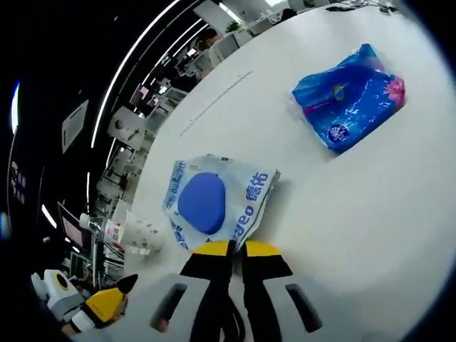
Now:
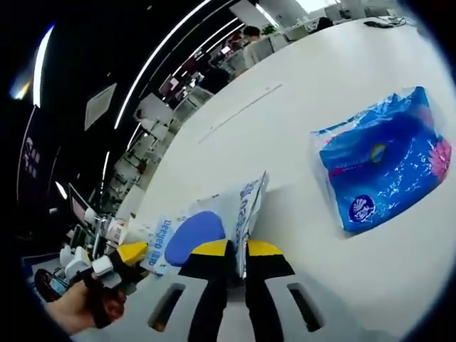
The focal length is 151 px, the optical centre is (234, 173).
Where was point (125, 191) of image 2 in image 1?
[111, 210]
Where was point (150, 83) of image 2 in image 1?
[120, 95]
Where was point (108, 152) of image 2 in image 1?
[88, 172]
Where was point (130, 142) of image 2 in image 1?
[108, 160]
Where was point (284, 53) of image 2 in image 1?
[250, 45]
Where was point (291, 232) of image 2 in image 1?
[286, 169]
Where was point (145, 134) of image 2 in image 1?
[122, 148]
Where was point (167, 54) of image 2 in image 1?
[134, 64]
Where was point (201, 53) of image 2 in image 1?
[168, 58]
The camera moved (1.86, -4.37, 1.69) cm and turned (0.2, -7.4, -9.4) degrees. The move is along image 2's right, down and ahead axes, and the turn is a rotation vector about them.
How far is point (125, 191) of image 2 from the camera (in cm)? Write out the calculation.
In image 1: (111, 210)
Lens distortion: too large to triangulate
Estimated depth ≈ 443.8 cm
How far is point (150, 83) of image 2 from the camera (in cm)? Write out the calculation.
In image 1: (120, 95)
Lens distortion: too large to triangulate
Estimated depth ≈ 399.1 cm
